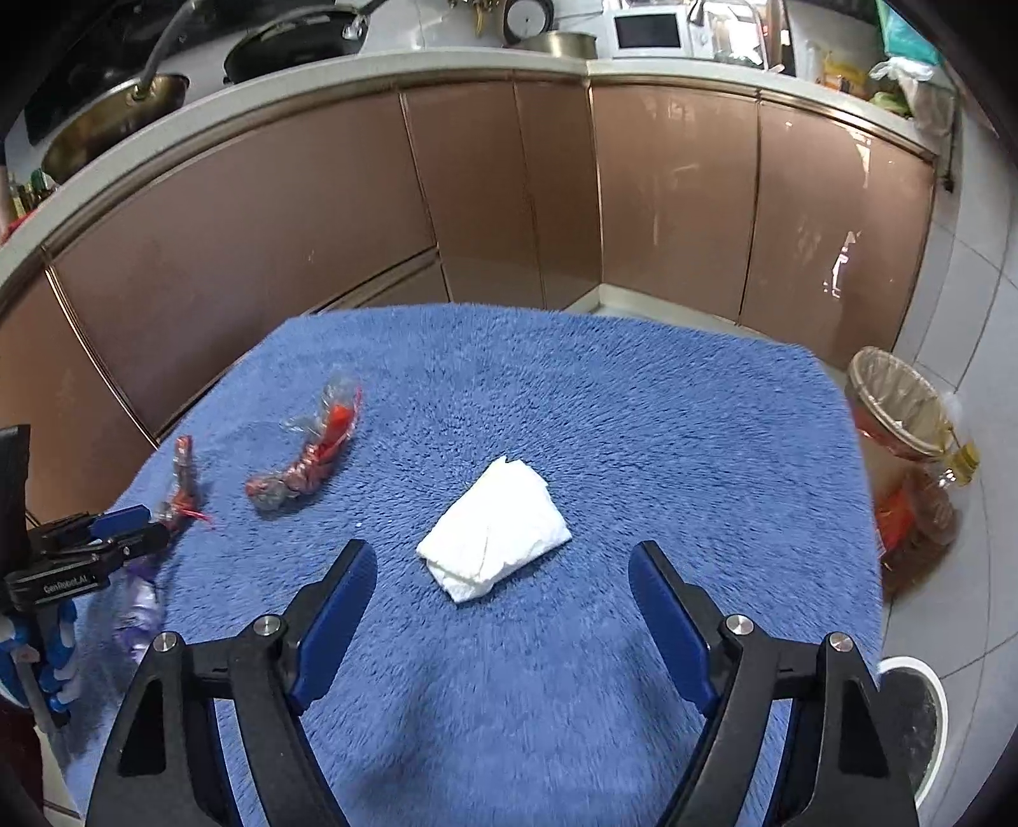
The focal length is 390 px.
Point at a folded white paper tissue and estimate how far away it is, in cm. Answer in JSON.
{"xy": [494, 541], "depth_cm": 17.3}
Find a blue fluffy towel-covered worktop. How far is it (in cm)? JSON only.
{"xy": [573, 395], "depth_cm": 24.7}
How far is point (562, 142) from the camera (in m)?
0.736
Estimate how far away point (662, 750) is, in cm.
10.8
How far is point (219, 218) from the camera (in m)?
0.344
